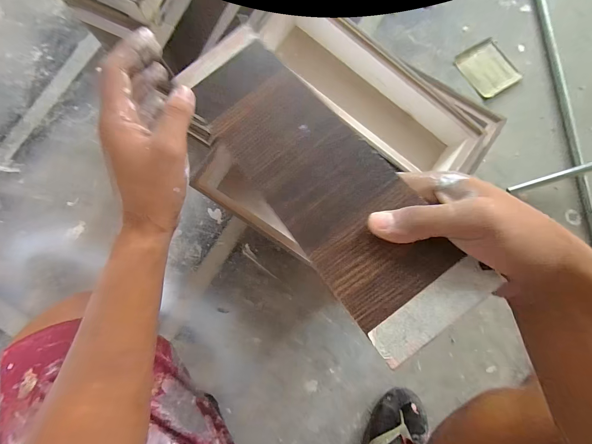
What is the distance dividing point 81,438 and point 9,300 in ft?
1.979

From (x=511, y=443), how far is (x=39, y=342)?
436 mm

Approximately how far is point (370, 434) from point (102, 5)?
784mm

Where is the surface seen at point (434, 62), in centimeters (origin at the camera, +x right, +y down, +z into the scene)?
(33.2, -38.3, 67.6)

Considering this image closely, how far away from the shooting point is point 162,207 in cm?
22.5

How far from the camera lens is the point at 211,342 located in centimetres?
56.4

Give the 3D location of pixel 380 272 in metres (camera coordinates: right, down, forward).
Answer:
(0.057, 0.034, 0.188)

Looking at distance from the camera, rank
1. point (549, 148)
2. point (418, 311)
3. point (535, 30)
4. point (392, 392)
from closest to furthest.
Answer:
point (418, 311) < point (392, 392) < point (549, 148) < point (535, 30)

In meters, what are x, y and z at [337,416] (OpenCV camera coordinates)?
(0.082, 0.384, 0.556)

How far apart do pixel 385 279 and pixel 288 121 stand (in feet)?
0.484

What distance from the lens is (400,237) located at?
181mm

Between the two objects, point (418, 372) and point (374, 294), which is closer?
point (374, 294)

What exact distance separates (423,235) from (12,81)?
98.1cm

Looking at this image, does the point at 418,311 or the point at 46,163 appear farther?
the point at 46,163

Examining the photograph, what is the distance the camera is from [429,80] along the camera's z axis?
394 millimetres

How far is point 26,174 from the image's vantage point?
0.647m

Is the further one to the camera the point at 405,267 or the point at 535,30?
the point at 535,30

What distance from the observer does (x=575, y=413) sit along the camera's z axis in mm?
190

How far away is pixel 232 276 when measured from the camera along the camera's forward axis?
599 millimetres

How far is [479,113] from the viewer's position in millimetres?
382

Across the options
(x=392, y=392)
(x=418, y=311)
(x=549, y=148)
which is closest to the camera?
(x=418, y=311)

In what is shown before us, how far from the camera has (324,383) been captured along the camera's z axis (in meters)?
0.572
